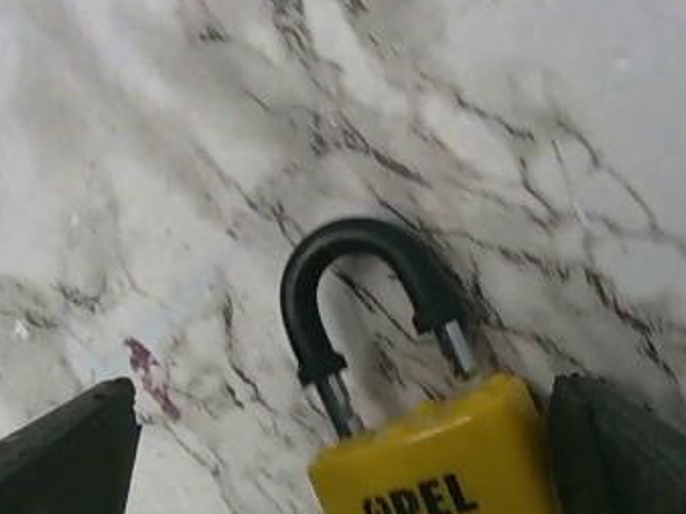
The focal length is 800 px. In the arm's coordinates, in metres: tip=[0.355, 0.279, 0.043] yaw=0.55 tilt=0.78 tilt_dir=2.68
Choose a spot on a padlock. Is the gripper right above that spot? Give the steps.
Padlock: pixel (441, 508)
Spot straight below the gripper: (406, 358)
Error right in the image: about 0.020 m
Error up in the image: about -0.018 m
Image right, in the arm's axes = (cos(yaw), sin(yaw)) = (cos(0.55), sin(0.55)) = (0.853, 0.523)
Image up, in the arm's axes = (-sin(yaw), cos(yaw)) = (-0.523, 0.853)
Move = error right * image right + error up * image up = 0.020 * (0.853, 0.523) + (-0.018) * (-0.523, 0.853) = (0.026, -0.005) m
Goal = tip + move = (0.355, 0.279) + (0.026, -0.005) = (0.381, 0.274) m
Length of the move = sqrt(0.026^2 + (-0.005)^2) = 0.026 m
Lined up (within 0.02 m)? 0.026 >= 0.02, so no
